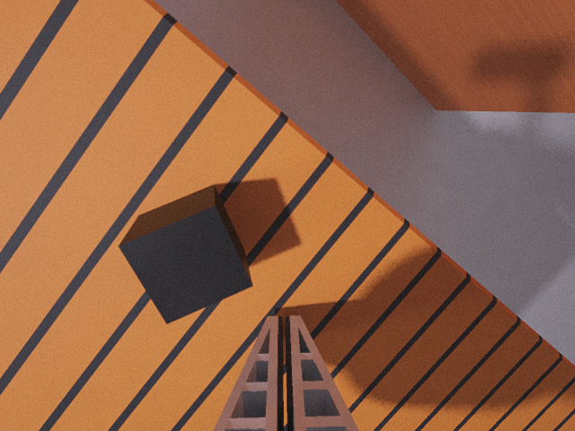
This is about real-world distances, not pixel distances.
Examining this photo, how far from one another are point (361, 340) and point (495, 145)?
912 mm

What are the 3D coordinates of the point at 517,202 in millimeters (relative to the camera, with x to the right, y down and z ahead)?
(637, -36, 943)

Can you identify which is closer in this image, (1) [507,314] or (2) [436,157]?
(1) [507,314]

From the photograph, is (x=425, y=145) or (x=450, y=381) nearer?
(x=450, y=381)

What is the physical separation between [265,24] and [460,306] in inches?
26.90

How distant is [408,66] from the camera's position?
0.72m

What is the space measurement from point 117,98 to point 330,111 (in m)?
0.70

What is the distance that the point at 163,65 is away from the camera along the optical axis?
101 millimetres

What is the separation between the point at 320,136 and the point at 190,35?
68.7 cm

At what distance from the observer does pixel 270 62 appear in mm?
701

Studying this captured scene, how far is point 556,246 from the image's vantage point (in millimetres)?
1024

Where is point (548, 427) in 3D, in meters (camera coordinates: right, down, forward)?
(0.153, 0.124, 0.199)

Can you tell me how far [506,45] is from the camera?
0.48 metres

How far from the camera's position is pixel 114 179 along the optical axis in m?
0.11

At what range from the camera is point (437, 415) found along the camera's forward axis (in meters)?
0.17

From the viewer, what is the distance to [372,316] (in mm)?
146

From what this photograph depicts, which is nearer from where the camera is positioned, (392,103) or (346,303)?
(346,303)

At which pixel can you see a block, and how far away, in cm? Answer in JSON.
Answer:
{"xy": [187, 254], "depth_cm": 9.2}
